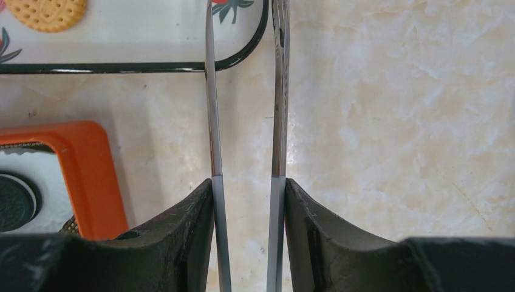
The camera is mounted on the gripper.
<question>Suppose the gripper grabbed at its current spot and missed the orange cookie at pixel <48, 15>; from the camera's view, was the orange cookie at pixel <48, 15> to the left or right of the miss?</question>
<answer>left</answer>
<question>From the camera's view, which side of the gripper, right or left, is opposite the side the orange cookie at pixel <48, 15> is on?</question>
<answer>right</answer>
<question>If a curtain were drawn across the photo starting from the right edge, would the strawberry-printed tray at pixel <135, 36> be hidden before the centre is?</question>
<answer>no</answer>
